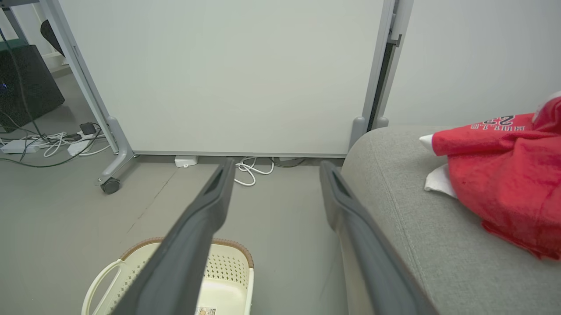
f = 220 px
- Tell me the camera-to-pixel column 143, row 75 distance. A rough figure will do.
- 0.72 m
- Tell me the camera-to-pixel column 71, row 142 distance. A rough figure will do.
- 1.12 m
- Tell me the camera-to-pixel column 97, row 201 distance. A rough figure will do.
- 0.78 m
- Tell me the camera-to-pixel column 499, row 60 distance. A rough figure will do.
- 0.59 m
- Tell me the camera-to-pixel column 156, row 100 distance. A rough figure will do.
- 0.77 m
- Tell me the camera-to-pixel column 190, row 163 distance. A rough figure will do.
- 0.94 m
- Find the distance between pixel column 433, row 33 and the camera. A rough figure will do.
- 0.57 m
